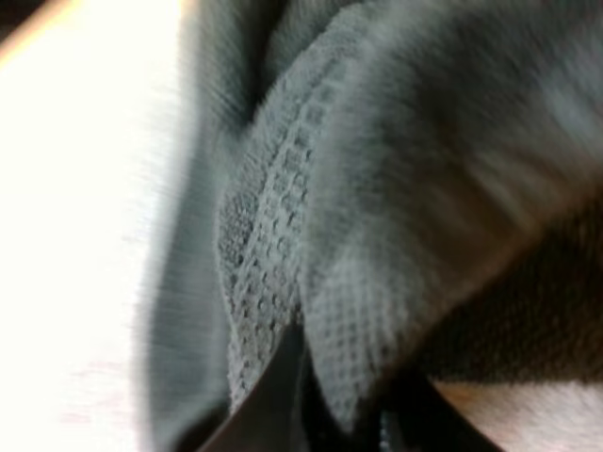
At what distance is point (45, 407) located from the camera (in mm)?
315

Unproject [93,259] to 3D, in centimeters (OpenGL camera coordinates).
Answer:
(-11.3, -1.3, -30.5)

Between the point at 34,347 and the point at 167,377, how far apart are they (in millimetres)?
94

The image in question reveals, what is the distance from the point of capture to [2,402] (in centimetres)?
33.7

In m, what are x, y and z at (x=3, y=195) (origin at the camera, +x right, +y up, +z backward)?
(-0.187, 0.024, -0.355)

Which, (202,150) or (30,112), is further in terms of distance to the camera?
(30,112)

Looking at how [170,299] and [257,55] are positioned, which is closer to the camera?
[257,55]

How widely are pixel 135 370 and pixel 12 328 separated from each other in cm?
10.5

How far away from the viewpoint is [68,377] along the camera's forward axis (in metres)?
0.31

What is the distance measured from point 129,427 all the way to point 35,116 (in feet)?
0.63

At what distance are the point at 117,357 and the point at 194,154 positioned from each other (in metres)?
0.11

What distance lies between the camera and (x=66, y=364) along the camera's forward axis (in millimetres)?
310

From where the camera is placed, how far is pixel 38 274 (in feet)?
1.08

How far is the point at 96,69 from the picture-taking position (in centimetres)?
31.4

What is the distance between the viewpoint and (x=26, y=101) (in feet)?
1.15

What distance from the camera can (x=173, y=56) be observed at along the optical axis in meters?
0.28

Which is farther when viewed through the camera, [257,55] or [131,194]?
[131,194]

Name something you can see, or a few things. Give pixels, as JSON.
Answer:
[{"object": "weave", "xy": [396, 188]}]
